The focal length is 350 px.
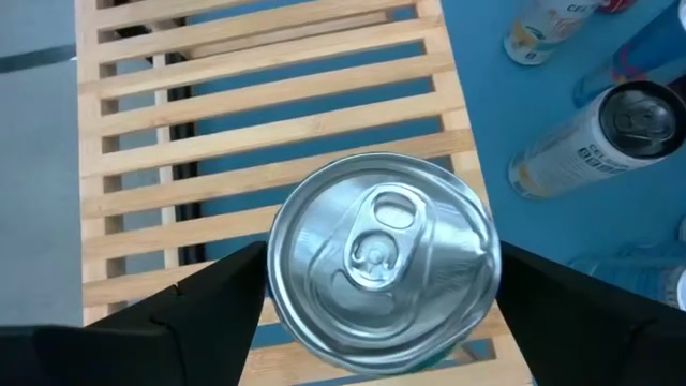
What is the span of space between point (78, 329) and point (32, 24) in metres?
1.875

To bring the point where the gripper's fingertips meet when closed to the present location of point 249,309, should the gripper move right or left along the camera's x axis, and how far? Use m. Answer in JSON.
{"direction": "left", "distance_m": 0.035}

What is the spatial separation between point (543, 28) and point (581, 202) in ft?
0.594

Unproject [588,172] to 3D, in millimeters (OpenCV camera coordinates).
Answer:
(182, -18, 258)

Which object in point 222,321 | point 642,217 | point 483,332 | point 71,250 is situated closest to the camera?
point 222,321

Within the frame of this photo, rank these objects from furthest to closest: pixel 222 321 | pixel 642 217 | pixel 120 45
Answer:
1. pixel 642 217
2. pixel 120 45
3. pixel 222 321

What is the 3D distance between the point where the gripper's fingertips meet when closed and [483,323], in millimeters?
118

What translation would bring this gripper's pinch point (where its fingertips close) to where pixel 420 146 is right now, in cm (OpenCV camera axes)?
(3.6, -5.0, 10.6)

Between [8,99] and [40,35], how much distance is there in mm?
270

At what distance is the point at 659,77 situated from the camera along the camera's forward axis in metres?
0.291

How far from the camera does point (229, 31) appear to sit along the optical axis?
23.8cm

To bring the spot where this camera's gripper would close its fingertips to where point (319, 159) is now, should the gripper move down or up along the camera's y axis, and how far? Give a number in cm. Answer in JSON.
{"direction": "up", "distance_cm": 4.2}

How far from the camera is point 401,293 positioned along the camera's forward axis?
0.292 ft

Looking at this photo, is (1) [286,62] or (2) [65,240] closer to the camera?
(1) [286,62]

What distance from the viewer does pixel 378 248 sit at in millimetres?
91

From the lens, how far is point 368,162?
9.7 cm

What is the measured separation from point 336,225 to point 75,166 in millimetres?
1496

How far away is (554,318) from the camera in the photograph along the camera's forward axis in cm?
7.6

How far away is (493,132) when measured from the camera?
0.383 m

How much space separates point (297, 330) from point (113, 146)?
0.709 feet

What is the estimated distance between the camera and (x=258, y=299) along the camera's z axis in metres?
0.096

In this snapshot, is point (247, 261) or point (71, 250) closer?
point (247, 261)

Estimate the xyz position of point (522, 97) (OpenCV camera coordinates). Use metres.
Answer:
(0.198, -0.112, 0.388)

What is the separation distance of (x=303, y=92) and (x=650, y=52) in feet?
0.942

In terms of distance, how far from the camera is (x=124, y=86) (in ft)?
0.776

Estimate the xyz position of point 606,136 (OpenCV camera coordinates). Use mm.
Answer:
(170, -39, 224)

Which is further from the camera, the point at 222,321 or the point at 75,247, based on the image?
the point at 75,247
